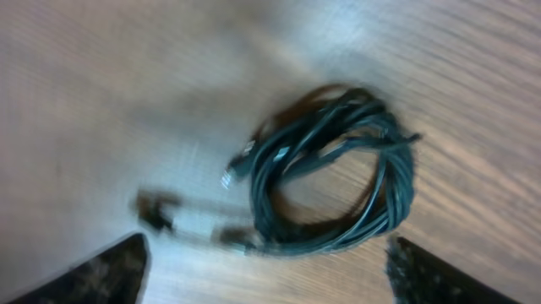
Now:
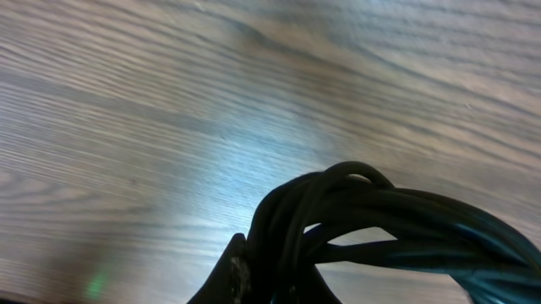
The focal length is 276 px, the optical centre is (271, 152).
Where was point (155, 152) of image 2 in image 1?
[96, 151]
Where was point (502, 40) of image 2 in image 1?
[446, 96]
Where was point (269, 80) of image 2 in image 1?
[239, 94]
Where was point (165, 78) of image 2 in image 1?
[128, 72]
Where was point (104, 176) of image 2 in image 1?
[23, 172]
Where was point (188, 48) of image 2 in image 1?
[161, 45]
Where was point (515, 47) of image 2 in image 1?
[455, 104]
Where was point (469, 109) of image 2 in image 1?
[417, 153]
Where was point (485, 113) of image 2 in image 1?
[430, 159]
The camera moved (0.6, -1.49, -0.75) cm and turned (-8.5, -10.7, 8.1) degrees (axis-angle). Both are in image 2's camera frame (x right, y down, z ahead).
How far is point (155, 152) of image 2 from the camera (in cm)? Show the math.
In image 1: (96, 151)
Lens distortion: small
Without the rotation = (96, 151) rotated by (8.5, 10.7, -8.1) degrees = (159, 131)
Disparity in y = 131 - 152 = -21 px
Pixels from centre = 131 - 152 = -21 px
Depth = (focal length * move down - pixels from centre * move ahead) / disparity = (276 * (-1.49) - (-21) * (-0.75)) / (-21) = (-411.24 - 15.75) / (-21) = -426.99 / (-21) = 20.3 cm
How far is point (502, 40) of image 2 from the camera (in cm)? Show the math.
In image 1: (446, 96)
Lens distortion: small
Without the rotation = (446, 96) rotated by (8.5, 10.7, -8.1) degrees = (526, 5)
Disparity in y = 5 - 40 = -35 px
Pixels from centre = 5 - 152 = -147 px
Depth = (focal length * move down - pixels from centre * move ahead) / disparity = (276 * (-1.49) - (-147) * (-0.75)) / (-35) = (-411.24 - 110.25) / (-35) = -521.49 / (-35) = 14.9 cm
